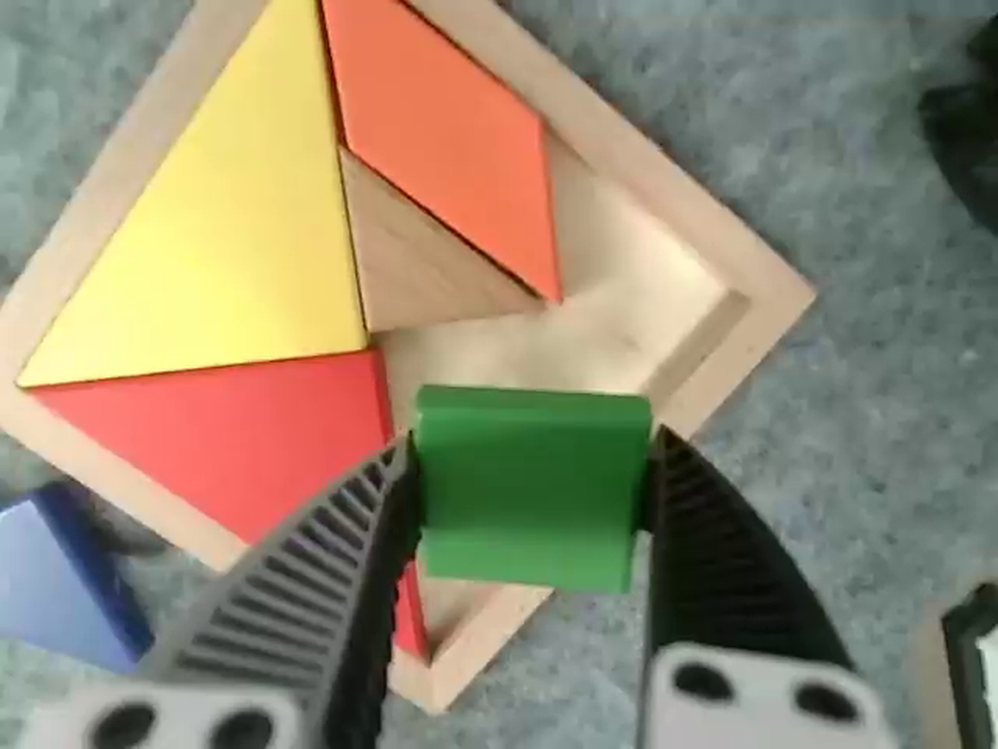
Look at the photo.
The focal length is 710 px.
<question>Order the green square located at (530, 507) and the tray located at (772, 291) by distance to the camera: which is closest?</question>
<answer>The green square.</answer>
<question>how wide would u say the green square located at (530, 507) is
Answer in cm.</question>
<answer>Approx. 3.4 cm.</answer>
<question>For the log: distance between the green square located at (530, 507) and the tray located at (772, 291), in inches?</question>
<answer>Approx. 2.5 in.</answer>
